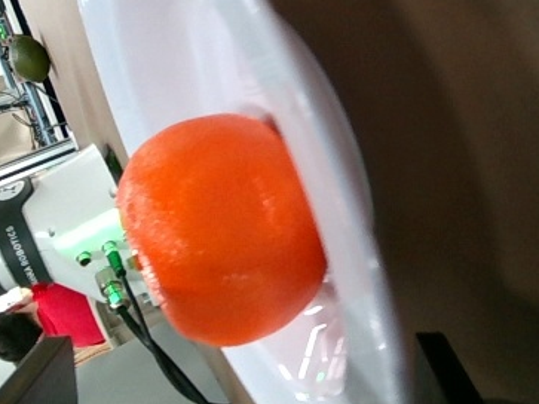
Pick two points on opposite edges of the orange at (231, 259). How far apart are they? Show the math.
Actual span ≈ 7.1 cm
Opposite edges: (182, 122), (259, 337)
Apparent span = √((259 − 182)² + (337 − 122)²) = 228 px
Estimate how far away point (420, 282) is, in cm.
15.4
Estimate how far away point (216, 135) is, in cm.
17.3
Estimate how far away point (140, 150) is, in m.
0.184
